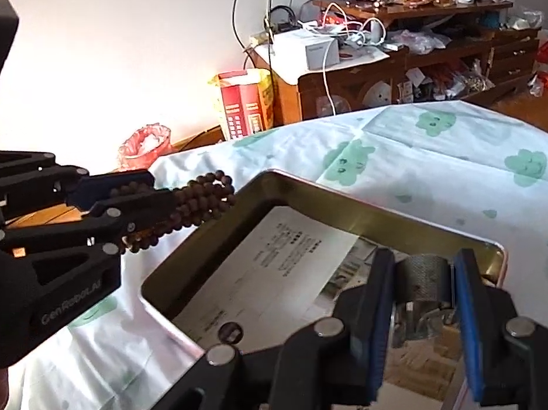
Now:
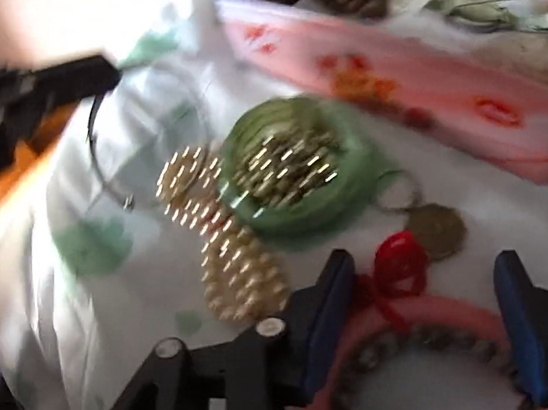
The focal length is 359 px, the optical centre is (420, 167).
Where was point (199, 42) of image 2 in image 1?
[132, 310]
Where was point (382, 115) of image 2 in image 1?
out of view
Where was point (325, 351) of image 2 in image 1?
on the gripper
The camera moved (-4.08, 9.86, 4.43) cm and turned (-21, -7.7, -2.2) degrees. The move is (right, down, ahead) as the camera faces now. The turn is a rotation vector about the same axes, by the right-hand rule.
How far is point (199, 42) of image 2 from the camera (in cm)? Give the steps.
Match in image 1: (132, 310)
Lens distortion: too large to triangulate
Depth by eye ≈ 19.1 cm
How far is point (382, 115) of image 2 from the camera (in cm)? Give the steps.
Match in image 1: out of view, so can't triangulate
Depth by eye ≈ 16.2 cm
